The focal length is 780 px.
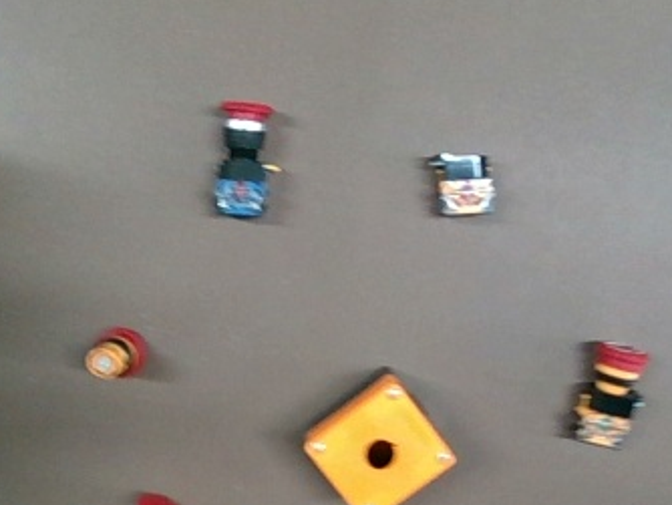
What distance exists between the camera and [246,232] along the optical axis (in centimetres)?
58.5

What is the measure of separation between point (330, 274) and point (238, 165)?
0.343 feet

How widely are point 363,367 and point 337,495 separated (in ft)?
0.346

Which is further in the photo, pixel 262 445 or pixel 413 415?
pixel 262 445

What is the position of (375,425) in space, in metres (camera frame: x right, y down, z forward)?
(0.027, 0.120, 0.529)

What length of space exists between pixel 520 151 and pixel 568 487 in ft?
0.859

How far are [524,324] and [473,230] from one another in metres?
0.081

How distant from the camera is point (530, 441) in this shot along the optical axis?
0.594 meters

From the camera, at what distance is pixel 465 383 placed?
591 mm

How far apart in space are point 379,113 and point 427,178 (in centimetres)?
5.8

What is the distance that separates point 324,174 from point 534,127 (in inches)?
6.12

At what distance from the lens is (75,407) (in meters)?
0.592

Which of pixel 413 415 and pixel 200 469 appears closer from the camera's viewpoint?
pixel 413 415

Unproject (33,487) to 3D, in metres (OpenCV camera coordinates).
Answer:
(-0.239, 0.185, 0.595)

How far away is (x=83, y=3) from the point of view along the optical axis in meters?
0.576

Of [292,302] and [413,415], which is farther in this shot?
[292,302]

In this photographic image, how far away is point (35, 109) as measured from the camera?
580mm

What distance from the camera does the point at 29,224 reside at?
0.584 metres

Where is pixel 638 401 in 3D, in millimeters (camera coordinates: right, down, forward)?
(224, 110, 567)

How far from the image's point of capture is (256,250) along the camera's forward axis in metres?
0.586

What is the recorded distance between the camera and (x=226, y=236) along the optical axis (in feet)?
1.919
